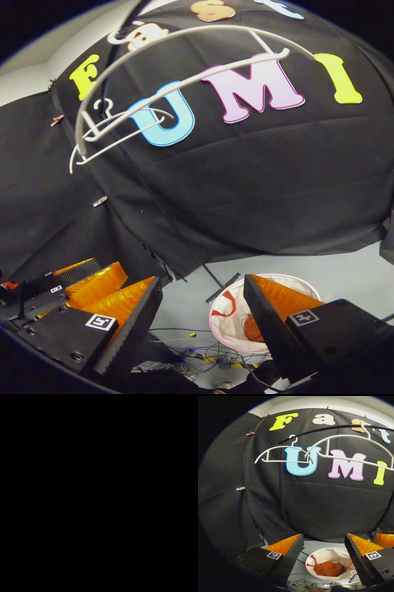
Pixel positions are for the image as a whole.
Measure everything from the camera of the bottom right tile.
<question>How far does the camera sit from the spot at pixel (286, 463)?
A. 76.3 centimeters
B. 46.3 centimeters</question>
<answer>A.</answer>
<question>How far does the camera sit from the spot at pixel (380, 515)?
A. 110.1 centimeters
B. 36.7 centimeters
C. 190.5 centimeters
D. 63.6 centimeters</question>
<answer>D.</answer>
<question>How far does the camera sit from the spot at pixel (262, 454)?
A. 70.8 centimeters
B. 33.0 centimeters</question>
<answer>B.</answer>
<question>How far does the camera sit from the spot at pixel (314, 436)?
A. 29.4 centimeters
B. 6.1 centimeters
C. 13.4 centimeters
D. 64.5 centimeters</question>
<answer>D.</answer>
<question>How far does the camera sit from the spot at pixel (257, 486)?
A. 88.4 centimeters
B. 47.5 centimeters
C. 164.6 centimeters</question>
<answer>A.</answer>
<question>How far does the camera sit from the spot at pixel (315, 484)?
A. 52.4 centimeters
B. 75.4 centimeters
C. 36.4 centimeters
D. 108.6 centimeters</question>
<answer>B.</answer>
